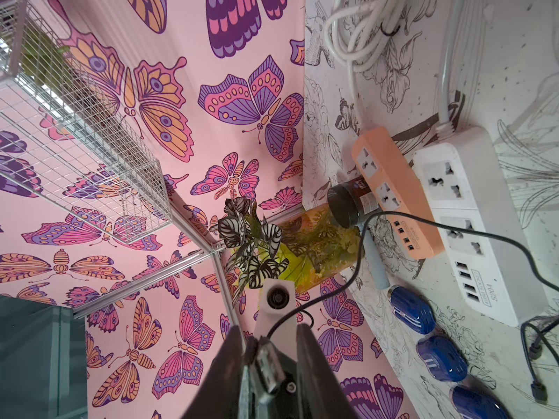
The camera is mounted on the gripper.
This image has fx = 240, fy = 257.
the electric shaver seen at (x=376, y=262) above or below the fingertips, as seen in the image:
above
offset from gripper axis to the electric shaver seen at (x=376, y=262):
196 millimeters to the right, then 192 millimeters down
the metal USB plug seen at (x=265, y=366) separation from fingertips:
43 millimeters
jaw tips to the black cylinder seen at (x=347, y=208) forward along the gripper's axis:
263 millimeters
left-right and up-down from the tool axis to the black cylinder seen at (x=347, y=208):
120 millimeters to the right, then 80 millimeters down
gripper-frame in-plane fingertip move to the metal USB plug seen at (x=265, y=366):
2 millimeters to the left, then 41 millimeters down
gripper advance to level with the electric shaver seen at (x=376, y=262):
283 millimeters
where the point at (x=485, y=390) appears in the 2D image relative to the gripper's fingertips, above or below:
below
